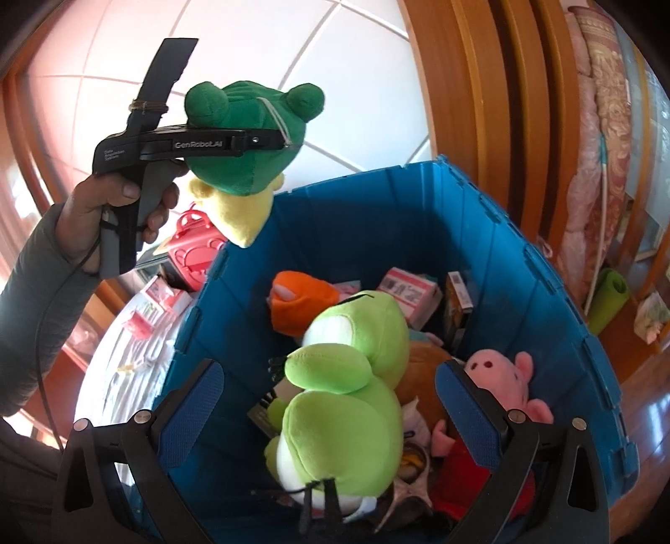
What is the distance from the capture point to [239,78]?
50.8 centimetres

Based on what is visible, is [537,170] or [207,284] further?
[537,170]

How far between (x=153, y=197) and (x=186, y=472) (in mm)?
262

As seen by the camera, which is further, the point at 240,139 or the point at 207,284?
the point at 207,284

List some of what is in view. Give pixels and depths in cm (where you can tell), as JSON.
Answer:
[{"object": "orange toy", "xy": [302, 301], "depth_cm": 41.3}, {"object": "light green frog", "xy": [347, 418]}, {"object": "pink pig", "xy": [498, 376], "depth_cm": 17.5}, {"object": "blue bin", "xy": [377, 209], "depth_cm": 51.0}]

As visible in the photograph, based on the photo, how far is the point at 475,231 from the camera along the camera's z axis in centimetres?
33.1

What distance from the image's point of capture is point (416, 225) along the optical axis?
1.731 feet

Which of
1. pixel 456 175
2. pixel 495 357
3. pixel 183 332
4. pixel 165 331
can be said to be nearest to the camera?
pixel 495 357

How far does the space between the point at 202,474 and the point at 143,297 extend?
3.592ft

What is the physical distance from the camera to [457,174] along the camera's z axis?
358 mm

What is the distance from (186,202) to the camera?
30.84 inches

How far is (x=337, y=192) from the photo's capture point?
49.2cm

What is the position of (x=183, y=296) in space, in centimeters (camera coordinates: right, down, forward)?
(-51.7, 3.6, 80.6)

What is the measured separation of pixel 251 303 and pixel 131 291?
118.8 centimetres

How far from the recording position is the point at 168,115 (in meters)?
0.555

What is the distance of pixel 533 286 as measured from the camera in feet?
0.652

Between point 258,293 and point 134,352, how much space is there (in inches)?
28.24

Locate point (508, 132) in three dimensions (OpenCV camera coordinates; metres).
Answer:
(0.440, -0.380, 0.437)
